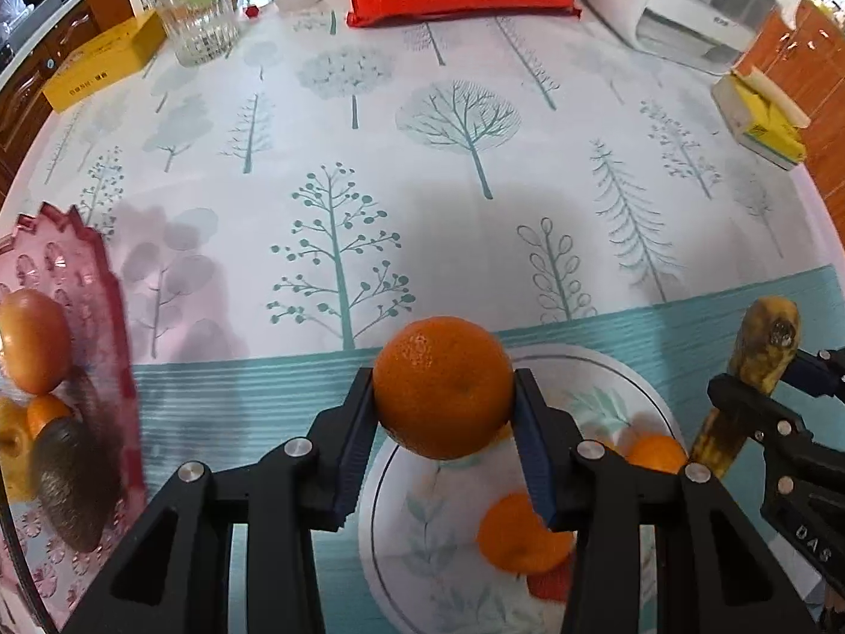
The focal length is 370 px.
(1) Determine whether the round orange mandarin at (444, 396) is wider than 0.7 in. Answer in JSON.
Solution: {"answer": true}
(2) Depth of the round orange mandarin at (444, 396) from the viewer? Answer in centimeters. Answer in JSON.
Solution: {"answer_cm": 9.5}
